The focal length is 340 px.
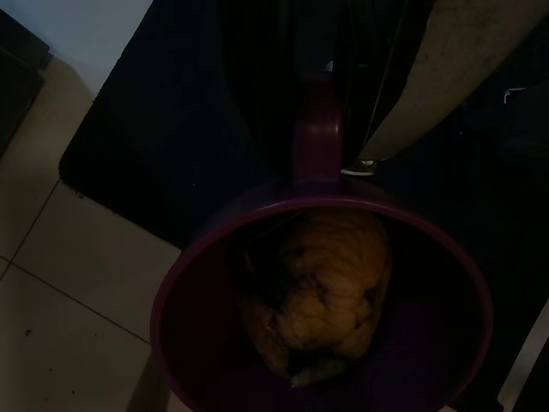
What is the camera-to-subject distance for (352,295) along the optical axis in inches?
4.59

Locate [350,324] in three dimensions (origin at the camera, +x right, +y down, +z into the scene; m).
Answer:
(0.026, 0.040, 0.118)

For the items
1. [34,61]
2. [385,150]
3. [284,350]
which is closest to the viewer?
[284,350]

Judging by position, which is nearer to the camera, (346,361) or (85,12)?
(346,361)

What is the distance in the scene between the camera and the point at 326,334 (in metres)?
0.12

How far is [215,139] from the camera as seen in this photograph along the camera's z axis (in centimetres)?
57.5

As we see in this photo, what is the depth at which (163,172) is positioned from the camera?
1.865ft

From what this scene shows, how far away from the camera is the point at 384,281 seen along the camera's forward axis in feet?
0.41

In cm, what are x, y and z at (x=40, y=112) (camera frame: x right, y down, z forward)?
(-39.5, -16.6, 56.8)

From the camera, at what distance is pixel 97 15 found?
0.58m

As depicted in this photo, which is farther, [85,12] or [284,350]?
[85,12]

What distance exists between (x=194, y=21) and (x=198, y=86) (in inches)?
4.48

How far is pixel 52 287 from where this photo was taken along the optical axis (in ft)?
1.87

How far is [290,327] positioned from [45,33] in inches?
27.35

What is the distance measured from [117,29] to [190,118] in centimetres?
19.8

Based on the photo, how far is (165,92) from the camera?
57.6 centimetres

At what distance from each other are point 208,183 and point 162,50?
0.24 m

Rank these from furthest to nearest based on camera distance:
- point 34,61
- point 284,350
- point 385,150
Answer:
point 34,61 → point 385,150 → point 284,350

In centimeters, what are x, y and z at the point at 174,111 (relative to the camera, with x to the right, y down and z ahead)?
(-16.9, -17.0, 57.5)

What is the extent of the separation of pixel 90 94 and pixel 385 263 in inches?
23.97

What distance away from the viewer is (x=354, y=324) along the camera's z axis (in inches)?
4.68

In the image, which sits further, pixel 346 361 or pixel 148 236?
pixel 148 236

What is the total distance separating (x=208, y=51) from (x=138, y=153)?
0.21 meters
